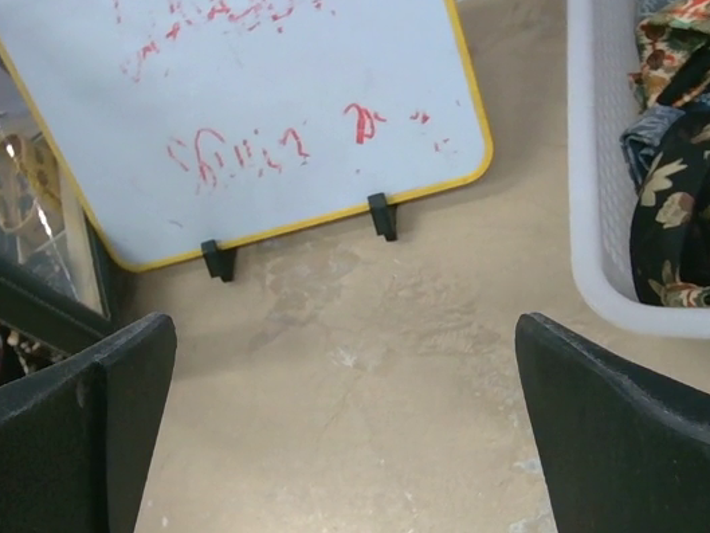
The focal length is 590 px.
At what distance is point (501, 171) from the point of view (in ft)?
1.461

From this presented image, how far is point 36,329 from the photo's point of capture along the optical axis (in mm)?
393

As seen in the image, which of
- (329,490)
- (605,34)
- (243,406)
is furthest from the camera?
(243,406)

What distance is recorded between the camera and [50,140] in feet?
1.571

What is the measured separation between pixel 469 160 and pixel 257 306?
0.677 ft

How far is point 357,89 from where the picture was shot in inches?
16.11

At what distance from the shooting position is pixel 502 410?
0.371 m

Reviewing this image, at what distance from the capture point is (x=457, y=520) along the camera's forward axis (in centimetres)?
35.4

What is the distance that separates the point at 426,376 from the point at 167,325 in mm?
278

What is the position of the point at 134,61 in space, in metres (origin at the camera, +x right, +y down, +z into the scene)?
(-0.166, -0.155, 0.435)

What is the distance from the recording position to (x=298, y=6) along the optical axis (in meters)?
0.393

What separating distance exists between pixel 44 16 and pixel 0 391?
17.10 inches

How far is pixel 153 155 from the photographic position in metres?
0.467

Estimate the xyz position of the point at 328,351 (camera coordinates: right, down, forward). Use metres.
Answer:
(-0.020, 0.064, 0.439)

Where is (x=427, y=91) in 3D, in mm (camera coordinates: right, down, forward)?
(49, -120, 400)

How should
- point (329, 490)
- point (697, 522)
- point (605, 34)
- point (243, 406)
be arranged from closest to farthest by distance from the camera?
1. point (697, 522)
2. point (605, 34)
3. point (329, 490)
4. point (243, 406)

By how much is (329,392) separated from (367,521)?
9.2cm

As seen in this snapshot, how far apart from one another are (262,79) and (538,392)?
349mm

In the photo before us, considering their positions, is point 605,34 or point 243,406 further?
point 243,406

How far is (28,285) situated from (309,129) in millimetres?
218

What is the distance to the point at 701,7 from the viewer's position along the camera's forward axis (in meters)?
0.355

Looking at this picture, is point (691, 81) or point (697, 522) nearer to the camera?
point (697, 522)

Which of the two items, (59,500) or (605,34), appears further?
(605,34)
